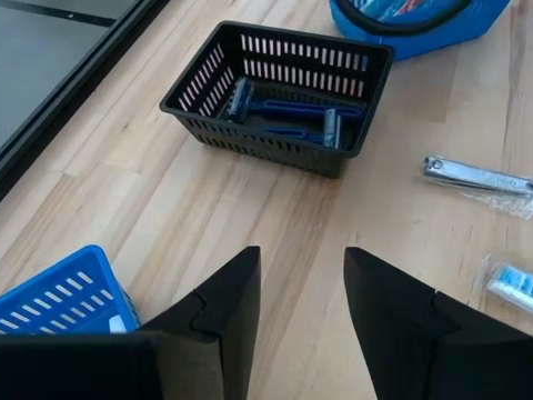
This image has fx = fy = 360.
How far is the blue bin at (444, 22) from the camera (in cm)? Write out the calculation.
Physical span ~ 13.9 cm
Edges: (339, 30), (488, 30)
Span in the image = 488 - 339 = 149 px
Distance = focal length * physical span / span in the image = 360 * 13.9 / 149 = 33.6 cm
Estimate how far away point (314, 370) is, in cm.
21.6
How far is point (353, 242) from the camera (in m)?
0.26
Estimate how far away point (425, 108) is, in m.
0.31
